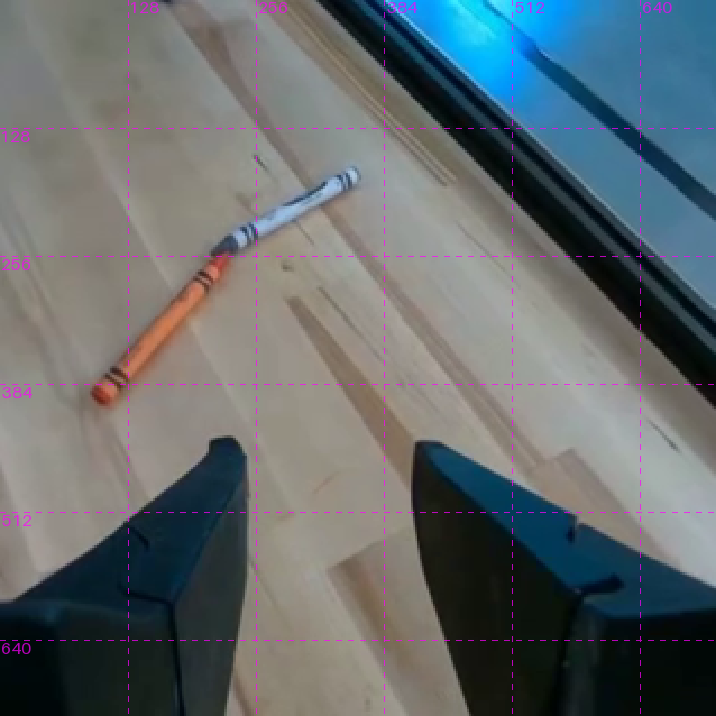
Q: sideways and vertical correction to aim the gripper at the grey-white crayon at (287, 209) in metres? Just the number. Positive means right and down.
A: [-0.007, -0.013]
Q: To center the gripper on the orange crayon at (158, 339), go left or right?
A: left
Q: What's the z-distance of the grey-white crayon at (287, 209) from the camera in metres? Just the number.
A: 0.318
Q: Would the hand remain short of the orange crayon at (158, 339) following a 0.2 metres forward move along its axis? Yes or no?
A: no
